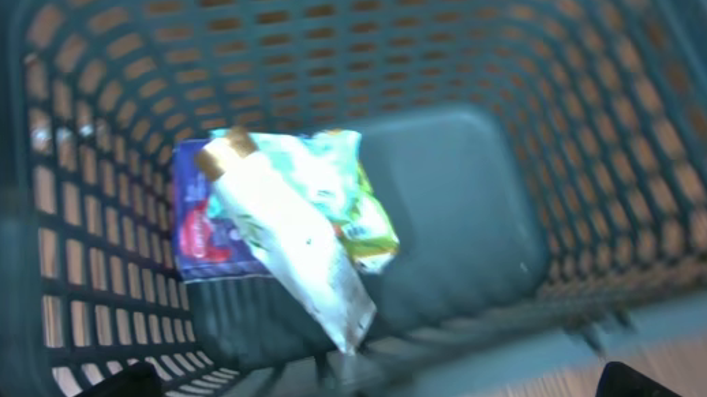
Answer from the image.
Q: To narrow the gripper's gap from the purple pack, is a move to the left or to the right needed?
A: Left.
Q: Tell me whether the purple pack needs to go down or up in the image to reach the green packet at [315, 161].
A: Up.
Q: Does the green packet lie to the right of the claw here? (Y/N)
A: N.
